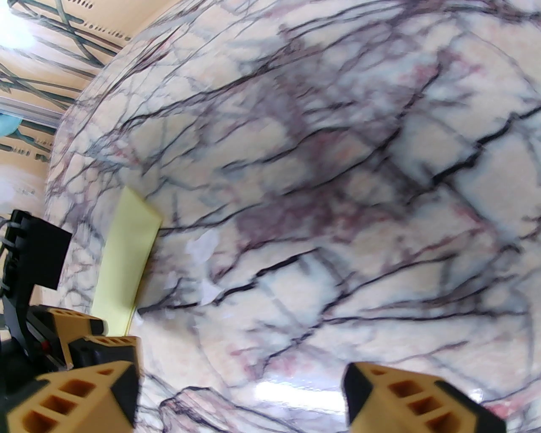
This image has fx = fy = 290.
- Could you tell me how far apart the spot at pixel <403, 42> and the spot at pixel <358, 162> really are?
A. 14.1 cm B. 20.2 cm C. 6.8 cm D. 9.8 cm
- D
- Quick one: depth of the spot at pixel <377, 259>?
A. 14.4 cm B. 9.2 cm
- A
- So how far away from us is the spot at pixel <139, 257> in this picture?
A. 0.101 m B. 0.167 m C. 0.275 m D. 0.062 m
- C
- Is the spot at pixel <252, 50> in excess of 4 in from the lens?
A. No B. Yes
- B
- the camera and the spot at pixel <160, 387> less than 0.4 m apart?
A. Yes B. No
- A
